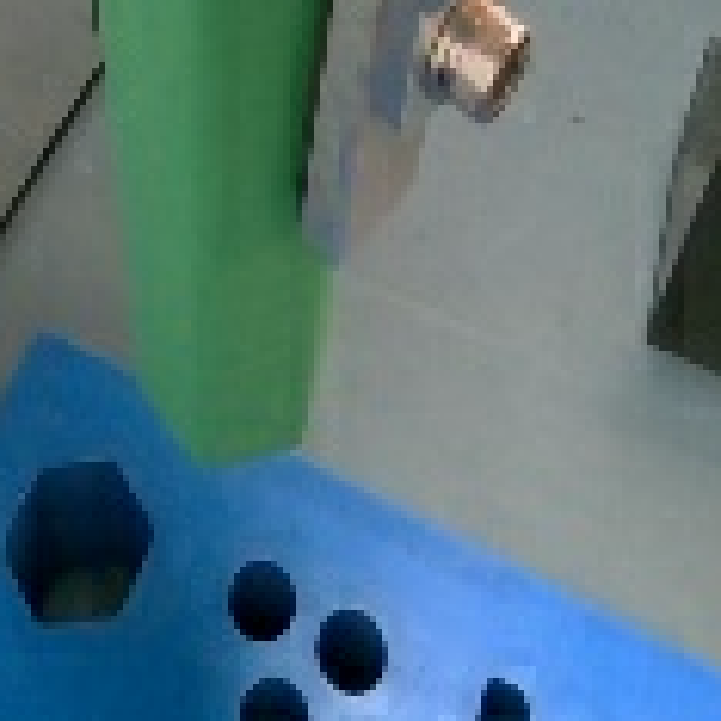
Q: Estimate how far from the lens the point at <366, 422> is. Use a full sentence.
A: The image puts the point at <366, 422> at a depth of 0.366 m.
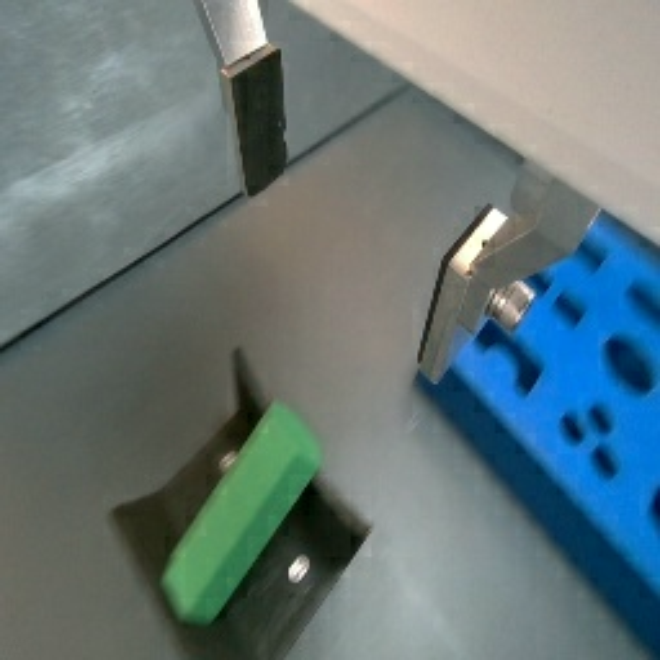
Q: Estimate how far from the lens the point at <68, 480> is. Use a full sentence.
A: The image puts the point at <68, 480> at a depth of 0.286 m.
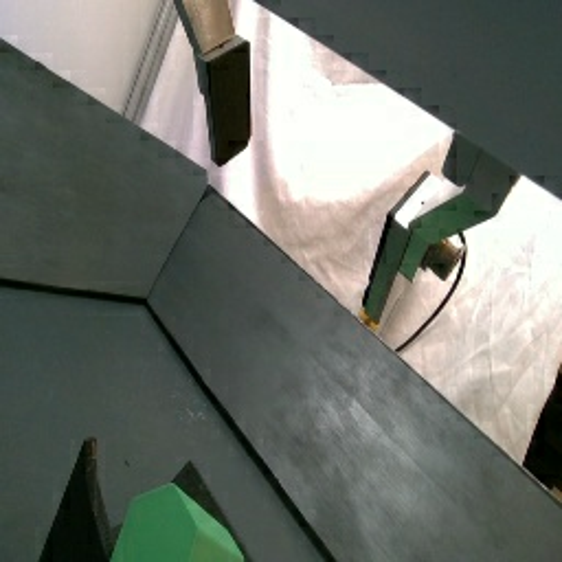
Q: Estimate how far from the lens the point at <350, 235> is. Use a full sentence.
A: The image puts the point at <350, 235> at a depth of 0.597 m.
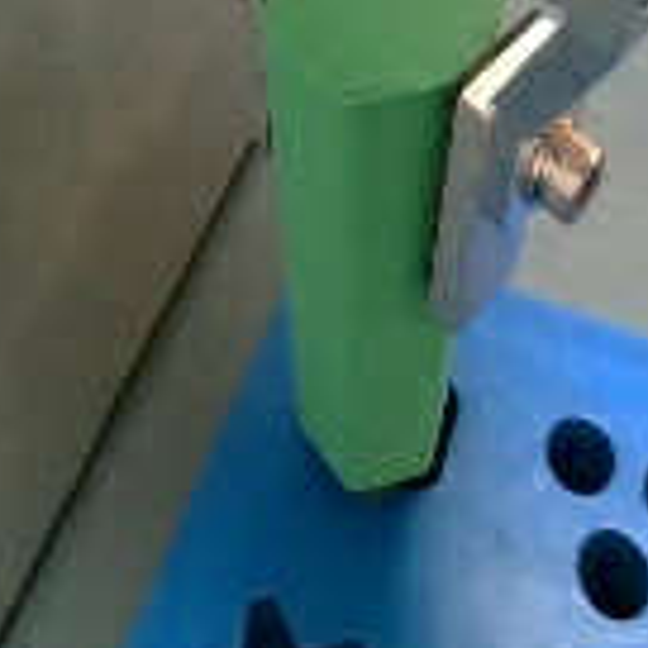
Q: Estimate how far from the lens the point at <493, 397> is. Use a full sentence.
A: The image puts the point at <493, 397> at a depth of 0.213 m.
